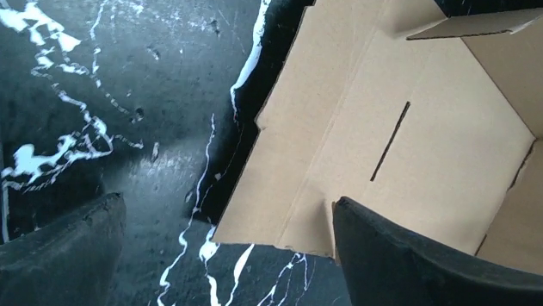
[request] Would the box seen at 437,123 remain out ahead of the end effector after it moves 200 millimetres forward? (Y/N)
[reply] N
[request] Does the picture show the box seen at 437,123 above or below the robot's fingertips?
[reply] above
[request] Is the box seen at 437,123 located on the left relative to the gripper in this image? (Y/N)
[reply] N
